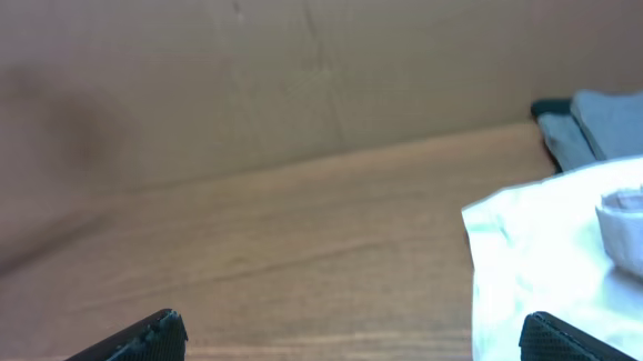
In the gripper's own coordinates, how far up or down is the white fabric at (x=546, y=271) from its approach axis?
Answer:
down: 0.098 m
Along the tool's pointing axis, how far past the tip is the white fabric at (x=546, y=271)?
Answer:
around 0.162 m
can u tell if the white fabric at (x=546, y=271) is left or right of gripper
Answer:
right
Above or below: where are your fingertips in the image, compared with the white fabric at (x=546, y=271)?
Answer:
below
